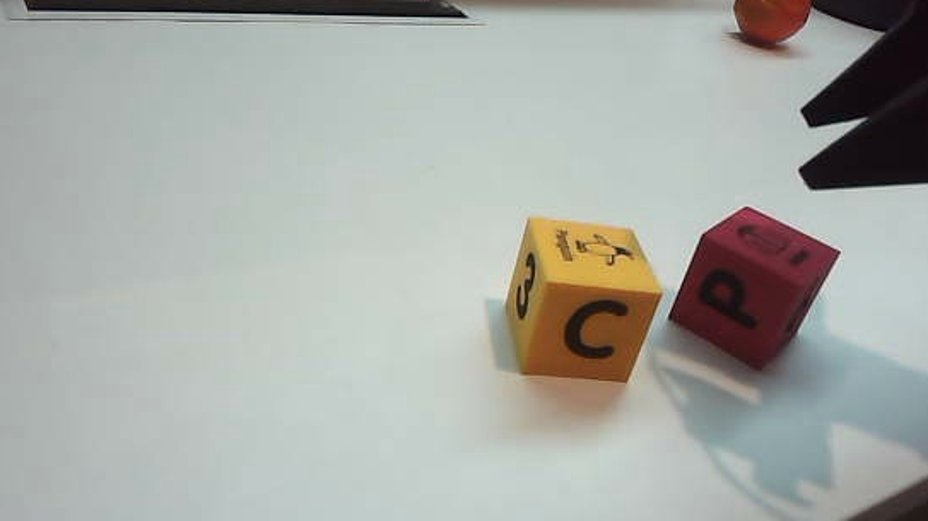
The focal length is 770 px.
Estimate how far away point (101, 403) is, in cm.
28.3
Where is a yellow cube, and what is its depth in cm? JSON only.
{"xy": [585, 291], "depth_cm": 31.6}
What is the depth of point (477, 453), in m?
0.296
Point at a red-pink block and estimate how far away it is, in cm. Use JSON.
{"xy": [756, 274], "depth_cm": 35.4}
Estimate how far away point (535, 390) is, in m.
0.331
